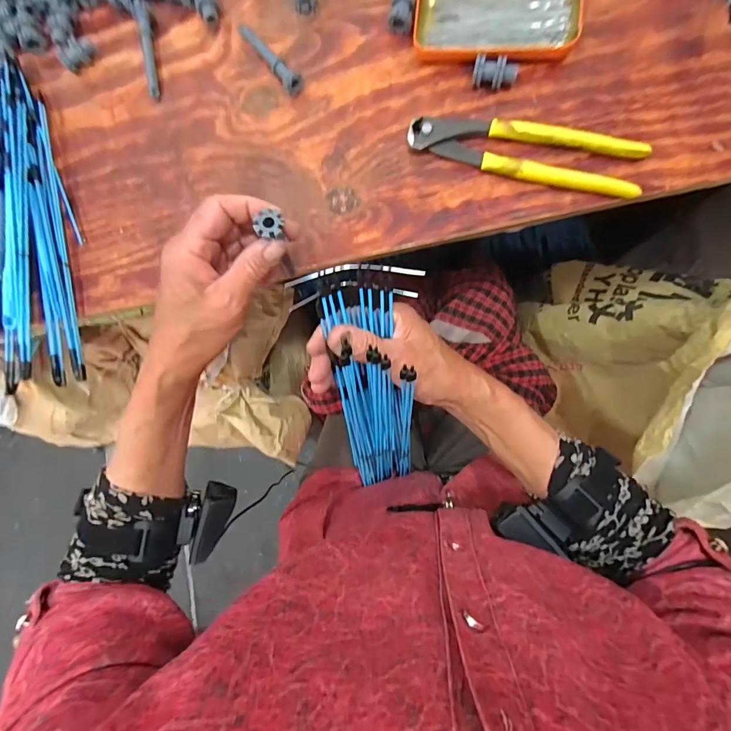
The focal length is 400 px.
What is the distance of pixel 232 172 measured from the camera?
1.338ft

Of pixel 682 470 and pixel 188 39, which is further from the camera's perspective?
pixel 682 470

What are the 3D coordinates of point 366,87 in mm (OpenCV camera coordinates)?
(1, -276, 399)

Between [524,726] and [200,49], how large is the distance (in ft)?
1.97

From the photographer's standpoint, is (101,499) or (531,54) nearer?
(101,499)

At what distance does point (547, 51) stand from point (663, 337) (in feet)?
1.32

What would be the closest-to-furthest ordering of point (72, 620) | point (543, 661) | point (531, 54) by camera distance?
point (543, 661), point (72, 620), point (531, 54)

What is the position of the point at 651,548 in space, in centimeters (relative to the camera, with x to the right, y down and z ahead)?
(20.7, 13.2, 29.1)

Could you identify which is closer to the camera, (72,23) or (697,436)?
(72,23)

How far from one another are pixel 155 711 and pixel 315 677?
70 millimetres

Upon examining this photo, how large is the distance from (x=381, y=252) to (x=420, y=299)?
0.847ft

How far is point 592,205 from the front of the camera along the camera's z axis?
0.36 m

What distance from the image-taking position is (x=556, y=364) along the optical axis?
32.29 inches

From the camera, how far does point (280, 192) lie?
39.3cm

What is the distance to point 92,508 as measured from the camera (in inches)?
11.98

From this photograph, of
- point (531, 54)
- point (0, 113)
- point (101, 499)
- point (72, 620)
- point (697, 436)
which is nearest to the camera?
point (72, 620)

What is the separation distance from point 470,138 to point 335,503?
416 mm

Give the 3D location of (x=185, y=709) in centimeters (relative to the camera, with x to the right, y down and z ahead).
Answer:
(-7.8, 14.8, 17.3)

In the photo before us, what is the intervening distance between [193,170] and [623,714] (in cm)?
51.5

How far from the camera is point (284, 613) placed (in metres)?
0.22

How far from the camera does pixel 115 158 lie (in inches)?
17.02

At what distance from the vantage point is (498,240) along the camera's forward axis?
3.027 ft

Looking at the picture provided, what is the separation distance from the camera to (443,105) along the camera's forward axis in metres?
0.38
